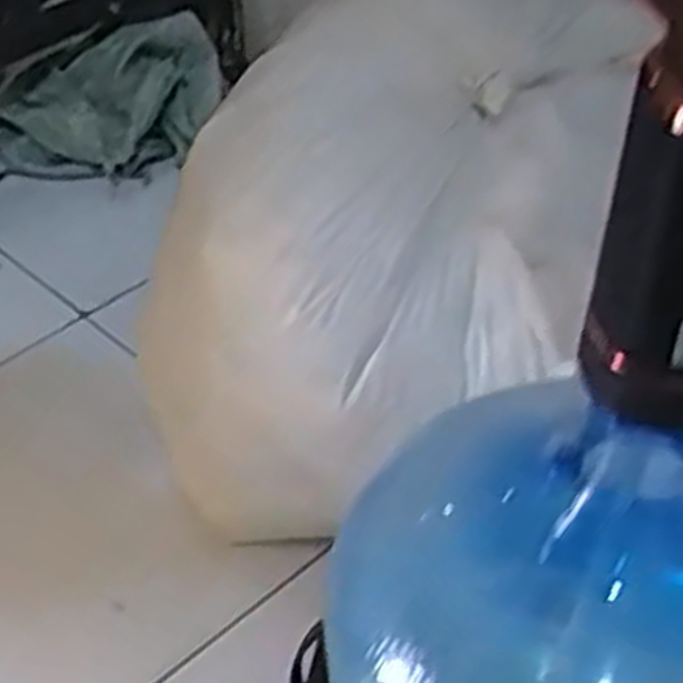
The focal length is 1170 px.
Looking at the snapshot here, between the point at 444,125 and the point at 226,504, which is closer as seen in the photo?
the point at 444,125

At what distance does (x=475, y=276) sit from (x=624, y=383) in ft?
1.026

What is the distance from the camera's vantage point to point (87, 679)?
1.077 m

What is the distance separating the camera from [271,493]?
88.4cm

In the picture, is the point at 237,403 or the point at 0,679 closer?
the point at 237,403

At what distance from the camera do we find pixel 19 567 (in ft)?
4.461

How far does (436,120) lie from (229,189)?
15.4 centimetres

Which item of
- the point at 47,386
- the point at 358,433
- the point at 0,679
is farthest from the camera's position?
the point at 47,386

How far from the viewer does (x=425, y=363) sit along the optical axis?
0.819 meters

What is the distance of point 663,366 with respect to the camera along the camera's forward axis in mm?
416

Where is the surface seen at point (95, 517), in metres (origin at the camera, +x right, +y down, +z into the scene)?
(-0.275, 0.196, 1.298)

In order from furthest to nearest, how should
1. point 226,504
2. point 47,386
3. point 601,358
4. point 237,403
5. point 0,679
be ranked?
point 47,386
point 0,679
point 226,504
point 237,403
point 601,358

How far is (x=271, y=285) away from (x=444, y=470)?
7.02 inches

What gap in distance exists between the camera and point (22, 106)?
4.343 ft

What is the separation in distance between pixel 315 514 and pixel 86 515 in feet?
1.682

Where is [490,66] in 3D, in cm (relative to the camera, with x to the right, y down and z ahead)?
(10.4, -19.1, 83.5)

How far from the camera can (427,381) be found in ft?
2.725

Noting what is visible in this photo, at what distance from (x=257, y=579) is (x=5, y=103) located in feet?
2.150

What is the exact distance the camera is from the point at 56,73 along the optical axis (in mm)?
1284

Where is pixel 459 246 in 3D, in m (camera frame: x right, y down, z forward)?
(0.074, -0.059, 0.743)

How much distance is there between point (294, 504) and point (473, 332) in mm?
206

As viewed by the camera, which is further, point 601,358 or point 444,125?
point 444,125

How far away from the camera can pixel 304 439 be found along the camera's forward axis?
79.4cm
